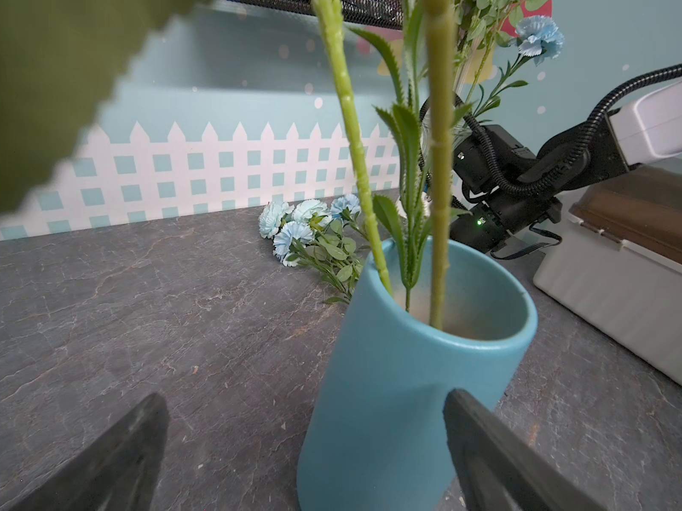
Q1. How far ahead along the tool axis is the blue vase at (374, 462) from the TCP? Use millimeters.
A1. 15 mm

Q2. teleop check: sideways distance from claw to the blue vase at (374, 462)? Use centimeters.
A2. right: 3.2 cm

